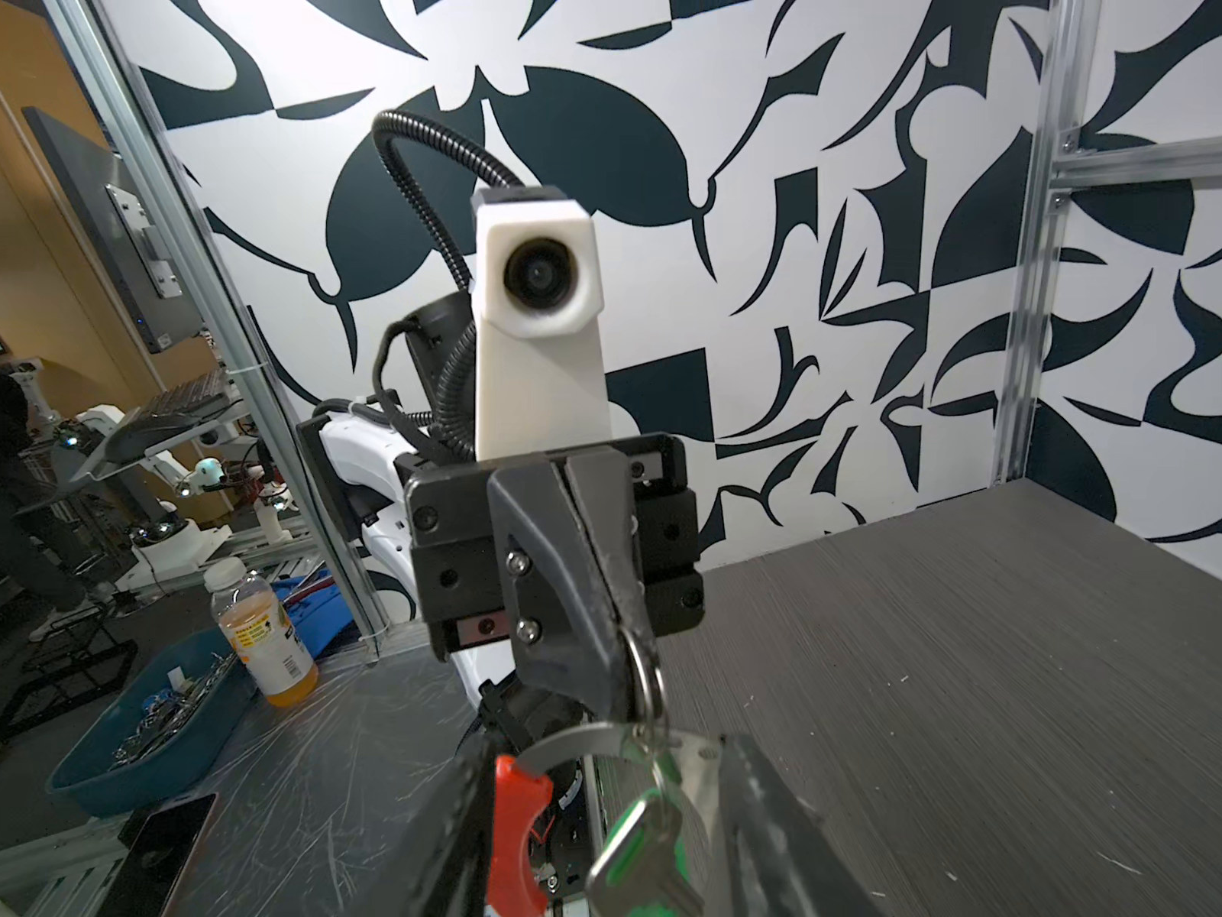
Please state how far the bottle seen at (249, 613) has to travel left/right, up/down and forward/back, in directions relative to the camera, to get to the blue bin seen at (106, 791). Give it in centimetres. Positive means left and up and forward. 10.0, -15.9, -8.0
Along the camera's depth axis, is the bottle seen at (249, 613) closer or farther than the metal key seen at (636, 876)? farther
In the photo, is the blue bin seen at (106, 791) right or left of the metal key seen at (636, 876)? left
